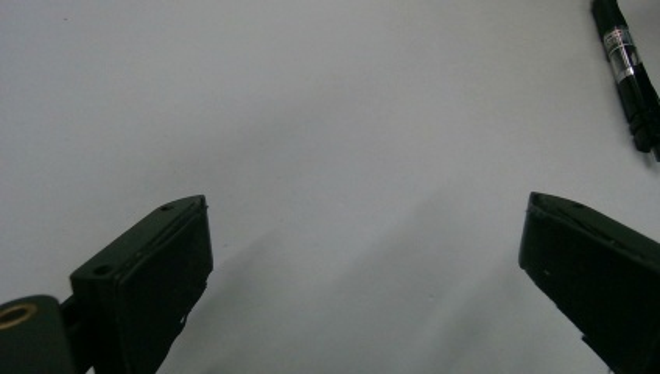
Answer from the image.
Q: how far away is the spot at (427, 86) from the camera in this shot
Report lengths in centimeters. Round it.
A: ~17 cm
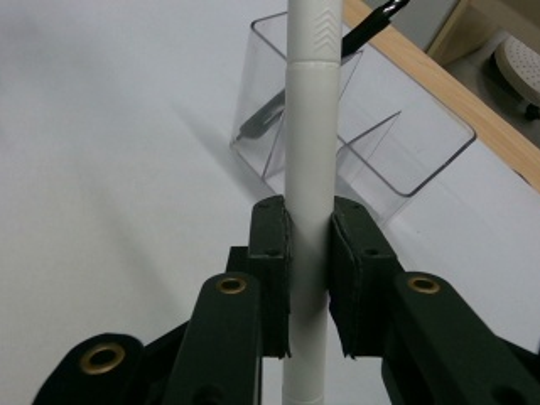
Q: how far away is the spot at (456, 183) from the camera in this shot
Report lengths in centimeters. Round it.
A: ~32 cm
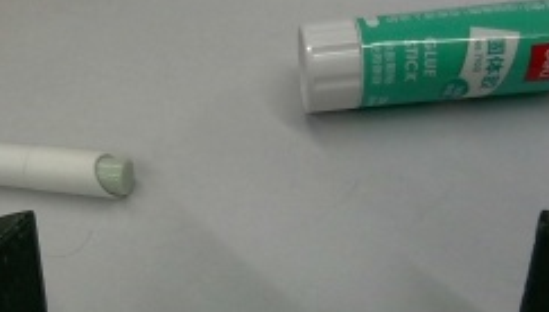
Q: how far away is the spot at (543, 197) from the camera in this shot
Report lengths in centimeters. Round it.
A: ~13 cm
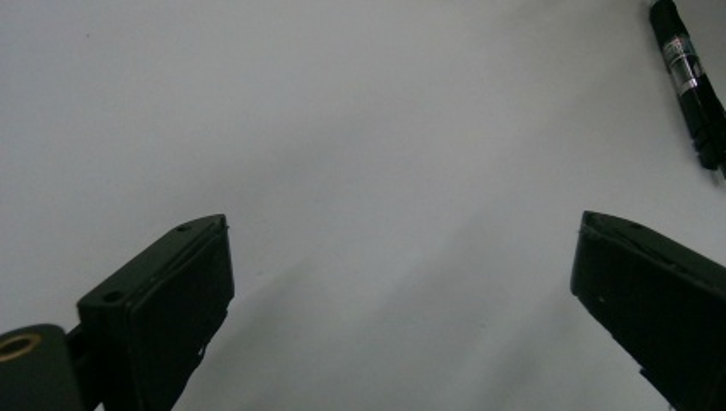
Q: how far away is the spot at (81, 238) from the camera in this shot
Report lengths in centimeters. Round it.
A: ~13 cm
